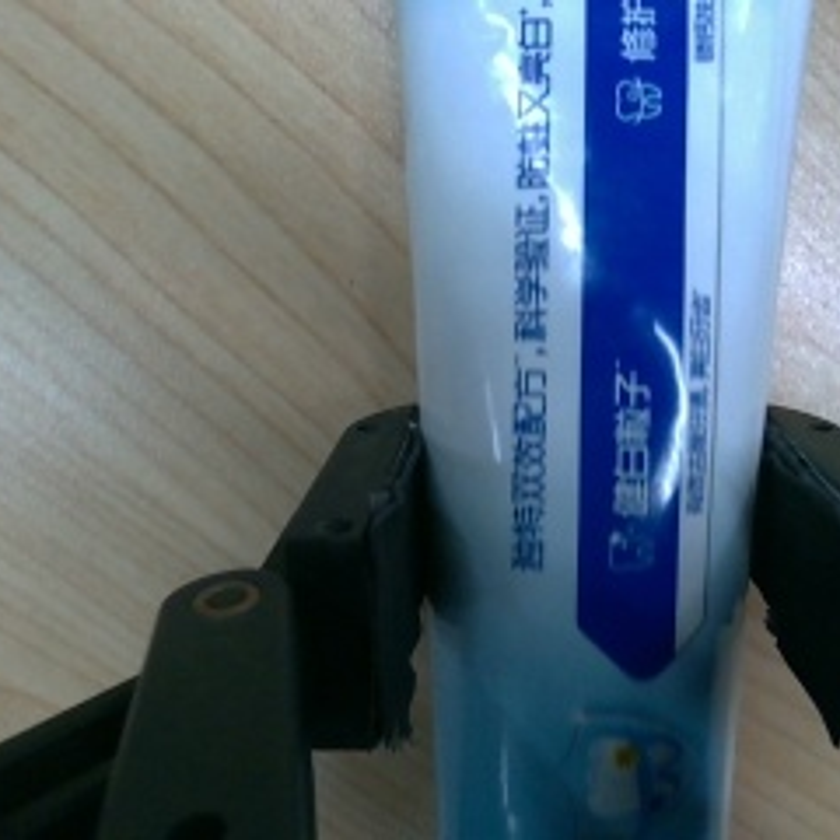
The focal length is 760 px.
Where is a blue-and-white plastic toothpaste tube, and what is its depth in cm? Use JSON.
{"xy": [600, 110], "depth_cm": 6.8}
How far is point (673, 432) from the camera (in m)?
0.07
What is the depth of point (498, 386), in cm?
7.2
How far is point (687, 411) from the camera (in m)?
0.07
